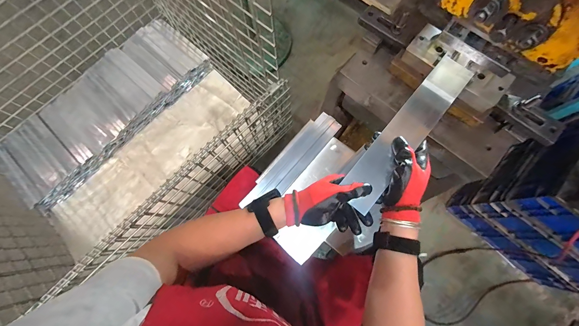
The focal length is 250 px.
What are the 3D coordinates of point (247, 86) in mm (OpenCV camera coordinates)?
(-185, -335, 1101)

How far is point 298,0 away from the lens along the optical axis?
1.440 m

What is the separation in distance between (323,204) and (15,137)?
52.06 inches

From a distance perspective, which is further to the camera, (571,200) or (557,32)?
(571,200)

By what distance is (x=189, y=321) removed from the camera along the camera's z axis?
0.255 metres

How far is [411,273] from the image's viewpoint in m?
0.354

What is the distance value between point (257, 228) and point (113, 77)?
1242 mm

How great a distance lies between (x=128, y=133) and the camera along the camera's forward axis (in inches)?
41.98

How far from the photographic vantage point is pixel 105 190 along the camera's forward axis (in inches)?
40.58

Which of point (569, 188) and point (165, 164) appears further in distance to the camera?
point (165, 164)

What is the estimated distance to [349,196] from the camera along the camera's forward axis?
1.277ft

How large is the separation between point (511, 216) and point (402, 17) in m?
0.806

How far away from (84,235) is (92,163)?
0.286 m

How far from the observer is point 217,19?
2.463 ft

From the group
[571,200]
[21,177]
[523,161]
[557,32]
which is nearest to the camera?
[557,32]

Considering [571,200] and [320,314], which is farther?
[571,200]

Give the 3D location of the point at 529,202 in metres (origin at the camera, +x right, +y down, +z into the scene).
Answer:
(0.717, 0.119, 0.750)

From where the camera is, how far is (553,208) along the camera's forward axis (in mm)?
691

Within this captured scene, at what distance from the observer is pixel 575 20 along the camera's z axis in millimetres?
261

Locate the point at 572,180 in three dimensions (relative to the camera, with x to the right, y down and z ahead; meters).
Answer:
(0.700, 0.044, 0.621)

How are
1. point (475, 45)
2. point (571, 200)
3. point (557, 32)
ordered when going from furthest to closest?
point (571, 200) → point (475, 45) → point (557, 32)

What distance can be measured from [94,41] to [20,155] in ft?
1.794

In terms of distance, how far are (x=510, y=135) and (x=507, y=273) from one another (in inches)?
37.55
